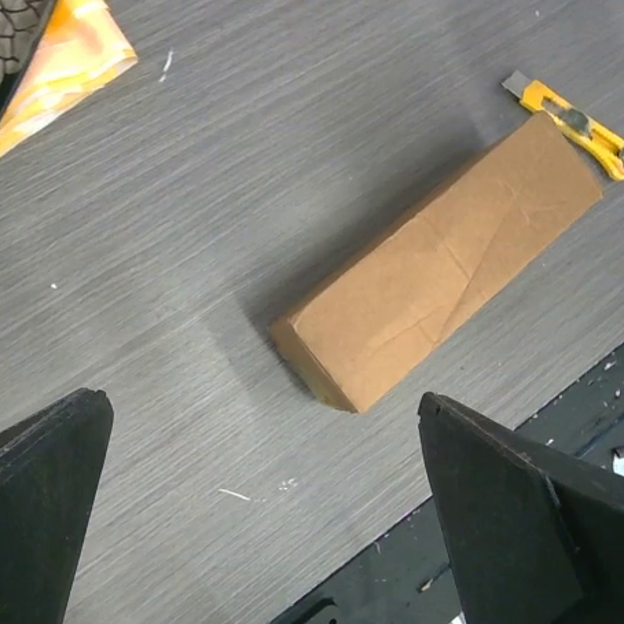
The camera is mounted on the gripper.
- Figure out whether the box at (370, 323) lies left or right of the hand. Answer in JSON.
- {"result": "right"}
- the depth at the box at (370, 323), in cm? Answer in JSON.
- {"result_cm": 32.1}
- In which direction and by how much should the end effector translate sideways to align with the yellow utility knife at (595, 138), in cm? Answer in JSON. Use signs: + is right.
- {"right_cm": 27.8}
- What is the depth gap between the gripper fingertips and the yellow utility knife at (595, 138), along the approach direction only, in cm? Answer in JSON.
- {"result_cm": 33.2}
